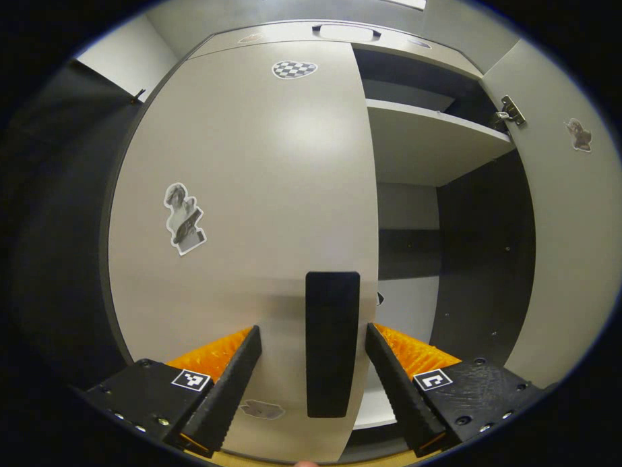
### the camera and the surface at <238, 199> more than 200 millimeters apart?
no

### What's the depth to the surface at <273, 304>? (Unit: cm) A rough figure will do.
Depth: 14 centimeters.

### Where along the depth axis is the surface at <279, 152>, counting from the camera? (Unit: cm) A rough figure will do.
Estimated at 15 centimeters.

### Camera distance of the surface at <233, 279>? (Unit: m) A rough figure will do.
0.14 meters.

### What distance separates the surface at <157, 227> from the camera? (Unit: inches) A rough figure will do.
The depth is 6 inches.

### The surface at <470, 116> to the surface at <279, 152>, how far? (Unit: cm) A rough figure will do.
It comes to 36 centimeters.

